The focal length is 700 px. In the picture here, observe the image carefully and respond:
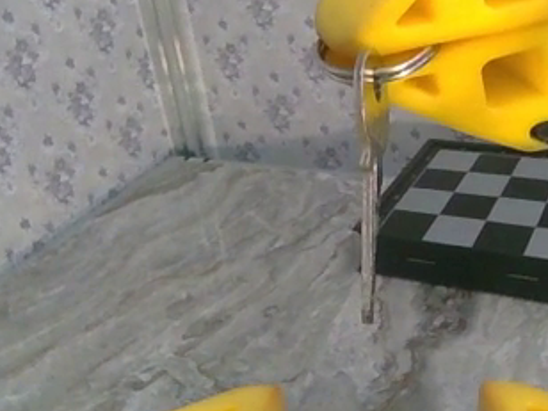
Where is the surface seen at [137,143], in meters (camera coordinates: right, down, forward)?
(-0.161, -0.076, 0.868)

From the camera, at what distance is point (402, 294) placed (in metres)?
0.546

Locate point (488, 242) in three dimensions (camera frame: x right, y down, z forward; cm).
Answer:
(16.1, 2.8, 51.3)

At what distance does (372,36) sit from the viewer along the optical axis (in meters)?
0.105

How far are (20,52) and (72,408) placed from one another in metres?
0.373

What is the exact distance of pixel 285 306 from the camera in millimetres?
561

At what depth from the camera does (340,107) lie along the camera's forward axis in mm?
817

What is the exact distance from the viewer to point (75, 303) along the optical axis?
61.8 centimetres

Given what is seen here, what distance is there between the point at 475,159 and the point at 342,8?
556 mm

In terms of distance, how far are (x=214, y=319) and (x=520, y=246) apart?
243mm

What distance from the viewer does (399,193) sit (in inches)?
23.82

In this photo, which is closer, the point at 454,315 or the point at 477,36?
the point at 477,36

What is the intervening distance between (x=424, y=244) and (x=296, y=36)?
361 mm

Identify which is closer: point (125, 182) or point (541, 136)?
point (541, 136)

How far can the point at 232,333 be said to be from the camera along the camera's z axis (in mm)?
544

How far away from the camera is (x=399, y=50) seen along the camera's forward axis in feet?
0.348

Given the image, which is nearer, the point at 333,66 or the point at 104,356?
the point at 333,66
